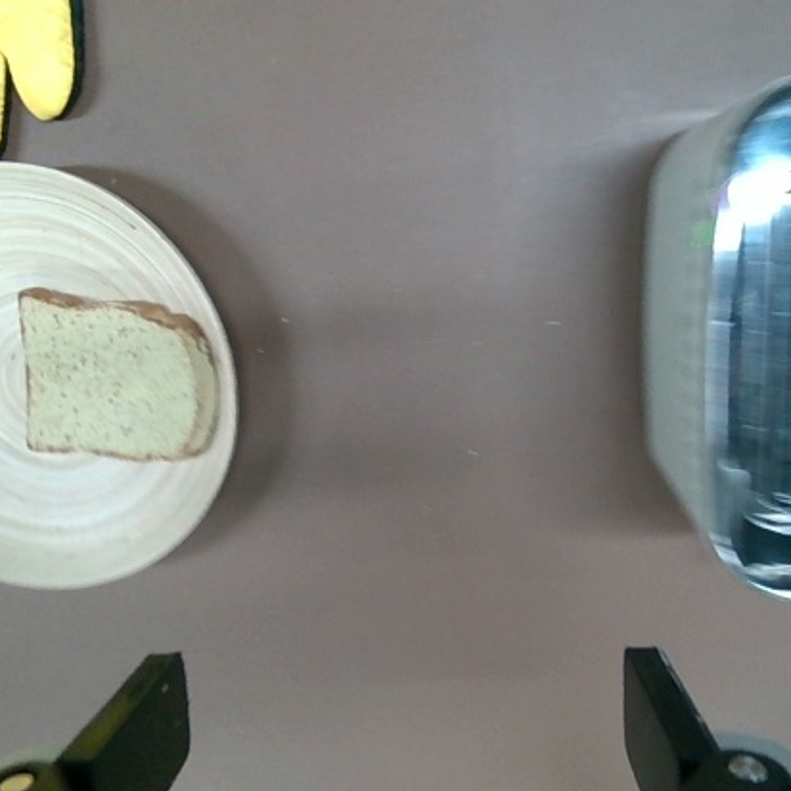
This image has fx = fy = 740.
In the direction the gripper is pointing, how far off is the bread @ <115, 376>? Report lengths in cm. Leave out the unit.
34.9
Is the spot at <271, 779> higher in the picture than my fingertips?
no
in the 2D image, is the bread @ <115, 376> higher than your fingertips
yes
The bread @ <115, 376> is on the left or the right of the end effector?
left
